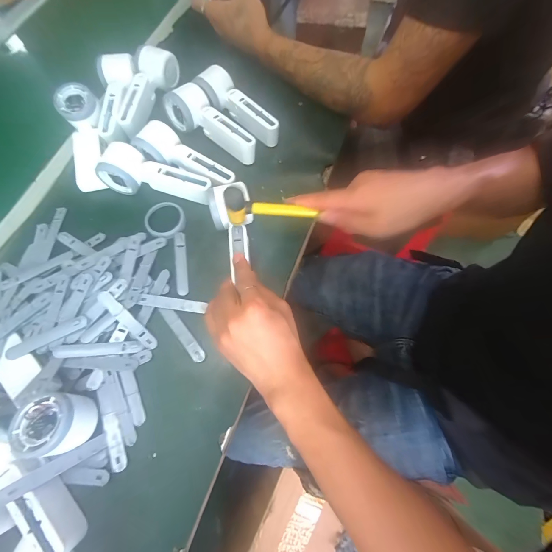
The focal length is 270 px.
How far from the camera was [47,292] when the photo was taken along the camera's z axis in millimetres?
343

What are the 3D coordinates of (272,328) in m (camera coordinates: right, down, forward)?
(-0.003, 0.053, 0.274)

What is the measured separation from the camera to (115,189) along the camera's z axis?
41.3 cm

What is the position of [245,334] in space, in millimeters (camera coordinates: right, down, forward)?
(-30, 58, 269)

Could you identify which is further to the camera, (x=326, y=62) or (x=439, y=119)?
(x=439, y=119)

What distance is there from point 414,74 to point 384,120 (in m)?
0.067

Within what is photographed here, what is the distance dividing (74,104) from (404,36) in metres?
0.481

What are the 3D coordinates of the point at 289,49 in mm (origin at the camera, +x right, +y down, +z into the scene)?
(22, -371, 446)

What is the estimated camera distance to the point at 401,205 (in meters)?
0.284

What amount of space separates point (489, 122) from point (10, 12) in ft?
3.360

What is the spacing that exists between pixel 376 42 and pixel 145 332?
2.315ft

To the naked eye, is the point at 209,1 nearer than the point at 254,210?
No

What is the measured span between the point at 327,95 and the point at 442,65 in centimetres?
15.8

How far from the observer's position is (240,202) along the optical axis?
0.987 feet

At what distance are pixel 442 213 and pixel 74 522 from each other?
19.64 inches

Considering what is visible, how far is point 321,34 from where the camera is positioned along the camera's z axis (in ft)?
1.664

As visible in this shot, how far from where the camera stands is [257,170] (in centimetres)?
43.8

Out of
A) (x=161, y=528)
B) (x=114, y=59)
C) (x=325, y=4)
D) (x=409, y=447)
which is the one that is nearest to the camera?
(x=161, y=528)

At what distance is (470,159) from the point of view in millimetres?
579

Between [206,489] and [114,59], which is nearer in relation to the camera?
[206,489]

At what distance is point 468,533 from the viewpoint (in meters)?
0.428

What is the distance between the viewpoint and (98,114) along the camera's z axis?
42.9cm

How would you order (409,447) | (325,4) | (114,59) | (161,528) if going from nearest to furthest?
(161,528), (409,447), (114,59), (325,4)
